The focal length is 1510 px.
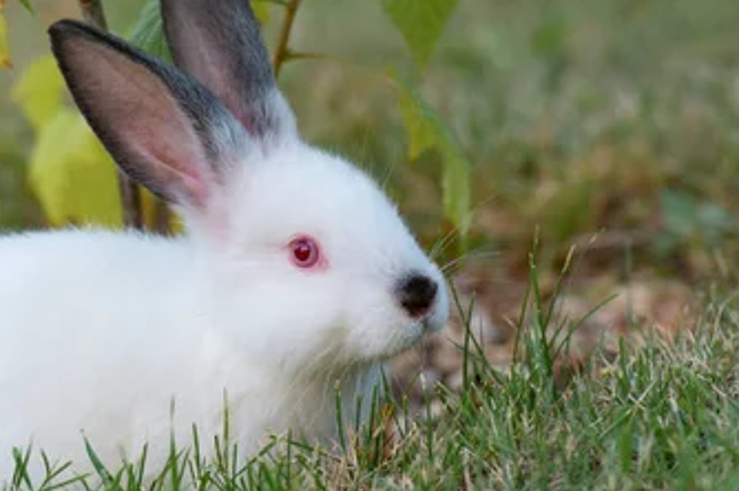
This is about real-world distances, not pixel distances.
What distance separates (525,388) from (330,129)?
84.4 inches

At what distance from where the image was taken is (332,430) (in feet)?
10.5

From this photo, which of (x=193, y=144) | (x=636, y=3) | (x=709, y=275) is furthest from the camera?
(x=636, y=3)

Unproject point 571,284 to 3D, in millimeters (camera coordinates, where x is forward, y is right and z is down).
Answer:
(4411, 589, 113)

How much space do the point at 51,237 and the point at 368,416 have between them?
83 cm

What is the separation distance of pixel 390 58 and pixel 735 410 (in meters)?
3.65

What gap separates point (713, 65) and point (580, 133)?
112 cm

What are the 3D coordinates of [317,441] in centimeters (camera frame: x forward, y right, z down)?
(305, -11, 40)

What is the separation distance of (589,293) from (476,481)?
1.71 meters

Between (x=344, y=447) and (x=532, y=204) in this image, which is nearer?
(x=344, y=447)

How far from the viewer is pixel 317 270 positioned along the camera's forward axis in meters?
3.03

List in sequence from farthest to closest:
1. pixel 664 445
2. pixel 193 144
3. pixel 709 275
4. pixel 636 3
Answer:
pixel 636 3, pixel 709 275, pixel 193 144, pixel 664 445

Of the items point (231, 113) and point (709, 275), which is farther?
point (709, 275)

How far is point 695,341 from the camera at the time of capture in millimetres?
3125

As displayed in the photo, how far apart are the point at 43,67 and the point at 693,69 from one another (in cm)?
262

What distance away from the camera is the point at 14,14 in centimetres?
761

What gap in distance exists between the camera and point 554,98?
5317 millimetres

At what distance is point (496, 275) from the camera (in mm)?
4414

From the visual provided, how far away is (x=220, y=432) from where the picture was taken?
10.3 ft

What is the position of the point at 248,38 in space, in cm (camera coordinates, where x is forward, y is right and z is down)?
(329, -26, -45)

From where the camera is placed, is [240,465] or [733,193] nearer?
[240,465]

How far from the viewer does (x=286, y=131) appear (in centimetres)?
331

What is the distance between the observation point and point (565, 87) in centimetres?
553
